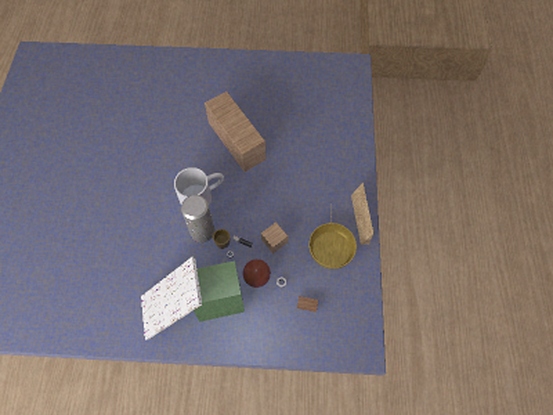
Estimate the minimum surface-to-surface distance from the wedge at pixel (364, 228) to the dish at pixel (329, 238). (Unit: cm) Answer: 2
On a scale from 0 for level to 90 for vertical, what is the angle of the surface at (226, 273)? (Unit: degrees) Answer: 0
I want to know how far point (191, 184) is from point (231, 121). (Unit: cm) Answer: 17
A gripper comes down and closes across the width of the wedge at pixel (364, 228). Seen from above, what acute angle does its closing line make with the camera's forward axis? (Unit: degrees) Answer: 84
